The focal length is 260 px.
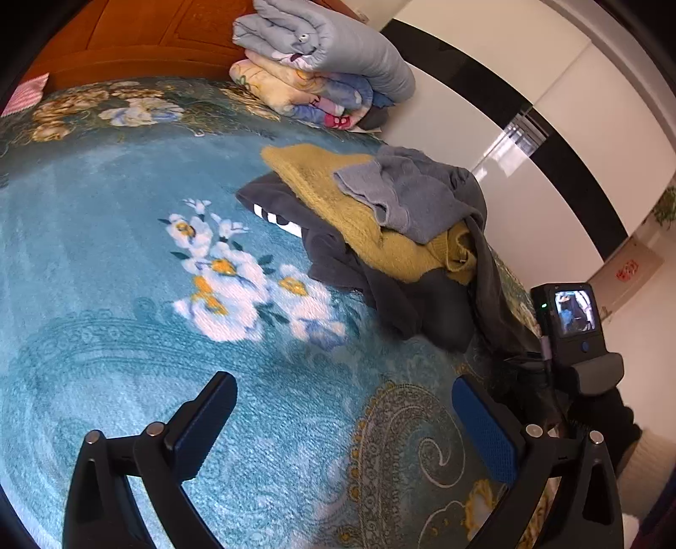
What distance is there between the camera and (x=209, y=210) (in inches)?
10.36

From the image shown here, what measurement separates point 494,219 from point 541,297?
141.2cm

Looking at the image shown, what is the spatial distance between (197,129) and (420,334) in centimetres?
52.7

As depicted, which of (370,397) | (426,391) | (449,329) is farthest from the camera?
(449,329)

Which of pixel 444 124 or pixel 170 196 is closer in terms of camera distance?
pixel 170 196

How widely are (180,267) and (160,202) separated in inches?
4.00

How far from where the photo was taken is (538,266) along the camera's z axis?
1.29 m

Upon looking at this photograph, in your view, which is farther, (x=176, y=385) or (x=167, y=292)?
(x=167, y=292)

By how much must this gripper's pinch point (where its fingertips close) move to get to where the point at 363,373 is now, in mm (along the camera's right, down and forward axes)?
(21, 38, 112)

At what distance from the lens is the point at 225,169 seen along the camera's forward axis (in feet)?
1.07

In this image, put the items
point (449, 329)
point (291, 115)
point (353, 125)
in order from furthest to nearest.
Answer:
point (353, 125), point (291, 115), point (449, 329)

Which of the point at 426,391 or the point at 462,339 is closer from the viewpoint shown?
the point at 426,391

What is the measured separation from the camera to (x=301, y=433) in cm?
17.2

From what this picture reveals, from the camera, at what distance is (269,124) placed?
0.55 m

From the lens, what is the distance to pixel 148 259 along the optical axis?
0.18 m

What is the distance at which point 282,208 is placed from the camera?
283mm

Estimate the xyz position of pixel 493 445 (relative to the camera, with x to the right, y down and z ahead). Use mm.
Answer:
(51, 50, 67)

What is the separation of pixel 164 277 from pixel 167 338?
5.9 centimetres

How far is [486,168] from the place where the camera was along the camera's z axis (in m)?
1.21

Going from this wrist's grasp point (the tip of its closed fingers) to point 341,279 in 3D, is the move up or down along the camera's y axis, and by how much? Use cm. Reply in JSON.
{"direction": "up", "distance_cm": 5.5}

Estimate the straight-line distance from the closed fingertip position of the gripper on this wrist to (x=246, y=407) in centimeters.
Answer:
8.6

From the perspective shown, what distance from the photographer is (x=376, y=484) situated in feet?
0.56

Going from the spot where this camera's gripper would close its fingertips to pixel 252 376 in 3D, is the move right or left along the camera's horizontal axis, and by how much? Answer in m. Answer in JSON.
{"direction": "left", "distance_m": 0.067}

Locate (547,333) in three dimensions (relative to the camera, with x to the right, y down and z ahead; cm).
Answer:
(19.3, 3.3, 18.8)

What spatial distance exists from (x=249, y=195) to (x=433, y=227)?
248 mm

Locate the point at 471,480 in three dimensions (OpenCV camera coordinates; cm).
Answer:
(14.9, 21.0, 21.7)

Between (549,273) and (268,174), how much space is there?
1713 mm
